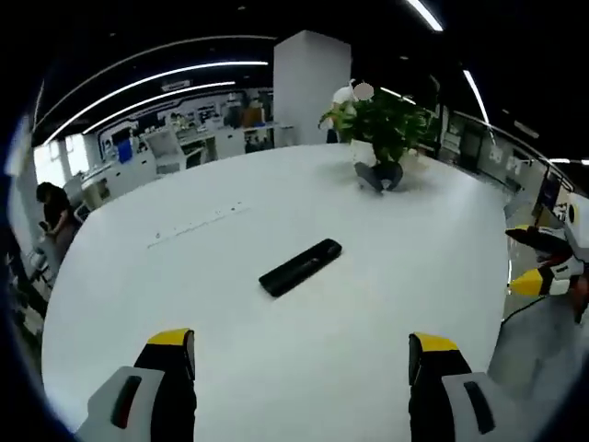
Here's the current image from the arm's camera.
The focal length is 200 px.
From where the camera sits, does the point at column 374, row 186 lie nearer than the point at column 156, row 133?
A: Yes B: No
A

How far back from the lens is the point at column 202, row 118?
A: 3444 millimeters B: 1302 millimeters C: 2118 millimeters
A

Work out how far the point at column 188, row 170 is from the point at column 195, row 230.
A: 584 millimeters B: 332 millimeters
A

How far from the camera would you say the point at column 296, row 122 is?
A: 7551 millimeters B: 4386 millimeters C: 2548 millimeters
C

